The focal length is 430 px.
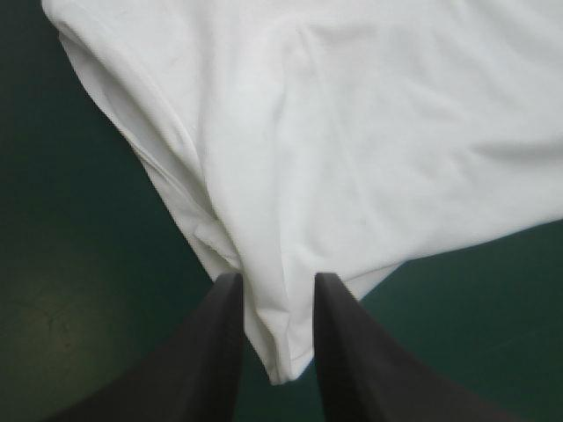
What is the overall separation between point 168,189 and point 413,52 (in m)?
0.189

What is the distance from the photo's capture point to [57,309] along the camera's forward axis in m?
0.271

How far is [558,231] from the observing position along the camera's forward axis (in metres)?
0.310

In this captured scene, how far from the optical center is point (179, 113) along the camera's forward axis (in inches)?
10.59

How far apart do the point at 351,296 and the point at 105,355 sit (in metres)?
0.226

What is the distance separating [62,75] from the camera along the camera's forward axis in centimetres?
27.4

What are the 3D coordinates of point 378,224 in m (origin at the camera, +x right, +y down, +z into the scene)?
(0.068, 0.024, 0.294)

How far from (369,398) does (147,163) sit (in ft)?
0.784

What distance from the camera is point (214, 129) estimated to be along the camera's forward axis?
280 mm

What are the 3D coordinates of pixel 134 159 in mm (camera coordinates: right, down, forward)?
(-92, -19, 278)

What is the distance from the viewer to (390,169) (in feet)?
0.971

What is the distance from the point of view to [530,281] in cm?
30.6

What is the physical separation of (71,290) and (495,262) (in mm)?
281

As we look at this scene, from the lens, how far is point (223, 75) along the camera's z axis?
0.932ft

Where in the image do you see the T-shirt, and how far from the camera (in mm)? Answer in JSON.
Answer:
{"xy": [369, 132], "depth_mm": 295}
